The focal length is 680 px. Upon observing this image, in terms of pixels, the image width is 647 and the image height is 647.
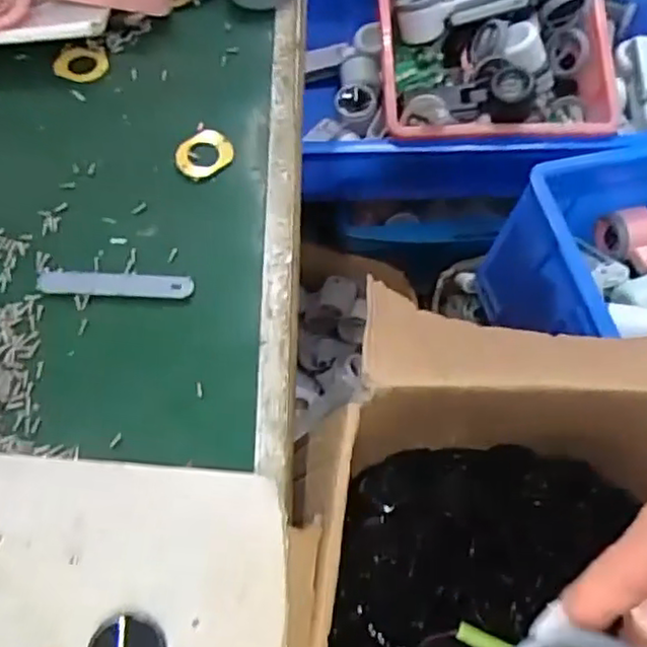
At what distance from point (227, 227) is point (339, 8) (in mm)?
738

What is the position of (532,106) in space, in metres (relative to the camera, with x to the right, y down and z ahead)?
(0.274, -0.283, 0.893)

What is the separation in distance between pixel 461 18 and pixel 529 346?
52.5cm

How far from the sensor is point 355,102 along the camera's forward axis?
0.94m

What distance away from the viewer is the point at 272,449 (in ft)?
1.29

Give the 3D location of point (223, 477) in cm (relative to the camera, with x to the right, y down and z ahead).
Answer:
(-5.5, 8.5, 37.6)

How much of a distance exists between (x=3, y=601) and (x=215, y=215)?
0.26 meters

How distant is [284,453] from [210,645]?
0.346 ft

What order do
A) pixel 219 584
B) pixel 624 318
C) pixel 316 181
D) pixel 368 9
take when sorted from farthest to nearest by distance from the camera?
1. pixel 368 9
2. pixel 316 181
3. pixel 624 318
4. pixel 219 584

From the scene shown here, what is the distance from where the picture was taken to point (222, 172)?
0.47m

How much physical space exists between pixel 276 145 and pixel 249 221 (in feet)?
0.21

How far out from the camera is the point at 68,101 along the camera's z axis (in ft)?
1.64

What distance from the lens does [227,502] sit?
37.1cm

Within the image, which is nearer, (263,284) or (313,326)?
(263,284)

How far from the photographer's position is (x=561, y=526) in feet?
1.89

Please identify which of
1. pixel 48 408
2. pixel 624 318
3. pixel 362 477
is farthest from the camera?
pixel 624 318

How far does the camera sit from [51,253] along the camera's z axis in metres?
0.44

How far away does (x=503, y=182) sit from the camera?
2.970ft

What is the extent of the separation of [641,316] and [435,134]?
0.33 meters

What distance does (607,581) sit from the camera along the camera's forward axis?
0.751 ft

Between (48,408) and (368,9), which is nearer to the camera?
(48,408)

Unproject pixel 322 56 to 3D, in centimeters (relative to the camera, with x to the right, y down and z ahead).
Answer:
(-0.1, -39.3, 100.3)

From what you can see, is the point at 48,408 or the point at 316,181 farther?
the point at 316,181
